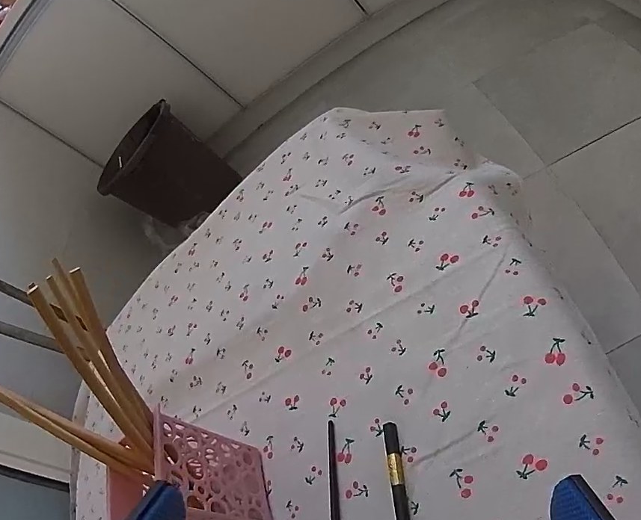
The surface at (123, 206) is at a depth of 1192 millimeters.
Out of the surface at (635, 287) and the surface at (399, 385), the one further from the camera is the surface at (635, 287).
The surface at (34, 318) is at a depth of 788 millimeters.
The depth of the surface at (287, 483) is 302 millimeters.
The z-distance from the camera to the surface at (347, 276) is 364 millimeters.
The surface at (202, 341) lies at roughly 441 millimeters from the camera.
